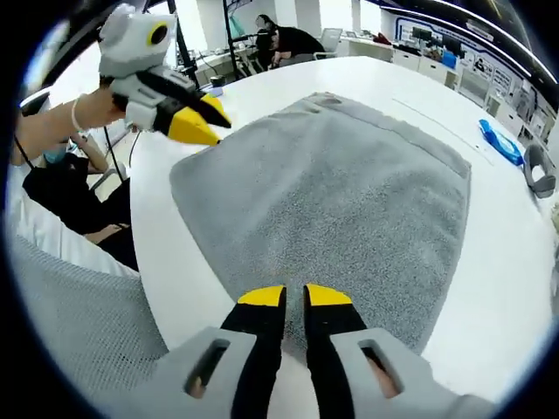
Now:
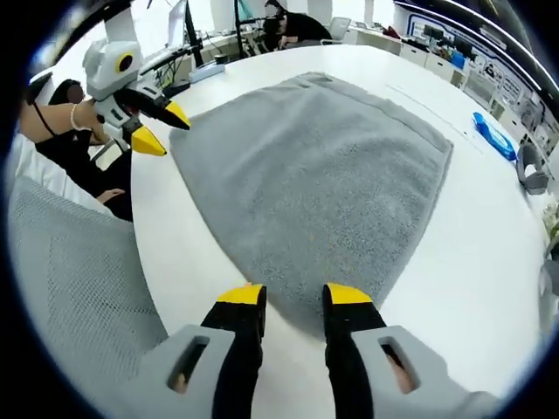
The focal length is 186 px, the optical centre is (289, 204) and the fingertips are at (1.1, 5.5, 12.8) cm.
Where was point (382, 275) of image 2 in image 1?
[419, 330]
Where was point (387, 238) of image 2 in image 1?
[422, 291]
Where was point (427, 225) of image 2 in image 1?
[456, 266]
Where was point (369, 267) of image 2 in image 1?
[406, 324]
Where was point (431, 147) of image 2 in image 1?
[453, 173]
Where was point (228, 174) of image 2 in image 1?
[239, 222]
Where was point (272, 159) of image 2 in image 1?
[289, 201]
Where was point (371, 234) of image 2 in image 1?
[407, 290]
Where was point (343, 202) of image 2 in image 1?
[378, 258]
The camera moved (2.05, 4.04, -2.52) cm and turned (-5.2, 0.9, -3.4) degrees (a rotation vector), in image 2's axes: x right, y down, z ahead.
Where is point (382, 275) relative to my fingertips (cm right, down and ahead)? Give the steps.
In image 1: (419, 330)
Lens distortion: too large to triangulate
Depth by eye ≈ 13.4 cm
Right of the camera ≈ 7.8 cm
Down from the camera ≈ 6.0 cm
From the fingertips = (right, down, depth) − fingertips = (7.8, 6.0, 13.4) − (1.1, 5.5, 12.8) = (6.7, 0.5, 0.6) cm
Between the fingers? no
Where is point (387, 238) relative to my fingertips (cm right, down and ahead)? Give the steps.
In image 1: (422, 291)
Lens distortion: too large to triangulate
Depth by eye ≈ 14.9 cm
Right of the camera ≈ 8.8 cm
Down from the camera ≈ 3.1 cm
From the fingertips = (right, down, depth) − fingertips = (8.8, 3.1, 14.9) − (1.1, 5.5, 12.8) = (7.7, -2.4, 2.1) cm
Between the fingers? no
